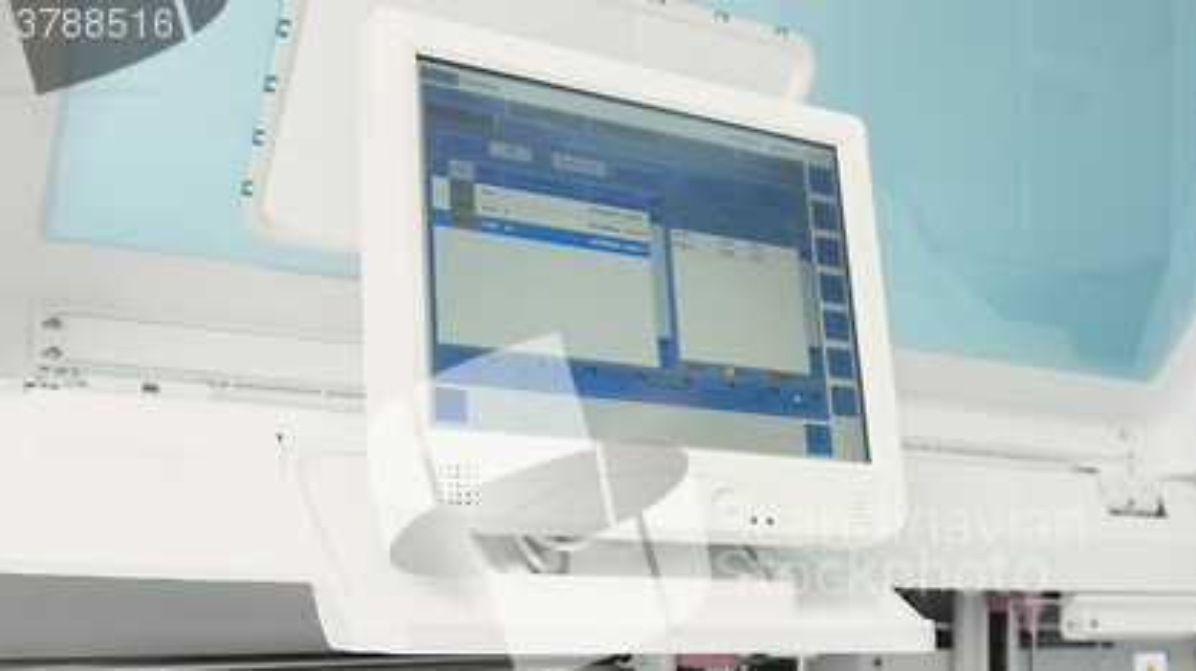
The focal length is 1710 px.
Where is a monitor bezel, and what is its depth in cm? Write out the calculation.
Position in the image: (405, 302)
Edges: (359, 136), (904, 508)
Size in the image = sqrt((904 - 359)**2 + (508 - 136)**2) = 660 px
Real size ~ 44.1 cm
Distance from the camera = focal length * real size / size in the image = 1710 * 44.1 / 660 = 114.3 cm
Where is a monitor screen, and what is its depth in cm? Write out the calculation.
Position in the image: (635, 270)
Edges: (428, 173), (858, 379)
Size in the image = sqrt((858 - 428)**2 + (379 - 173)**2) = 477 px
Real size ~ 32.6 cm
Distance from the camera = focal length * real size / size in the image = 1710 * 32.6 / 477 = 116.9 cm
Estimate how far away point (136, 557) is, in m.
0.990
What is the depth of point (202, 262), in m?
1.239
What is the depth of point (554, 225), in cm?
114.6
